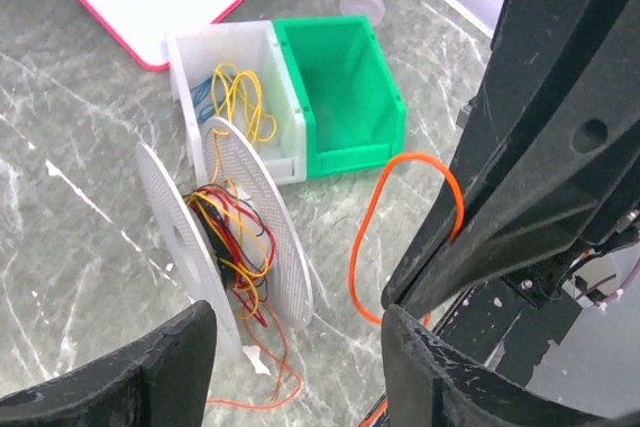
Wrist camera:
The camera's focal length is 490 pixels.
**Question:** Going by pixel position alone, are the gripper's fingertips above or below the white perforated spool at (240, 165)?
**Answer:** In the camera image, the gripper's fingertips are below the white perforated spool at (240, 165).

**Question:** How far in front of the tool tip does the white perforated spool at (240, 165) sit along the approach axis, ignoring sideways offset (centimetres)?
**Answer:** Roughly 21.5cm ahead of the tips.

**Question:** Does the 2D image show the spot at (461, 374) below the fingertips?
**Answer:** Yes.

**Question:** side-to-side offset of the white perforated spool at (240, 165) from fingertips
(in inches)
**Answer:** 2.2in left, roughly.

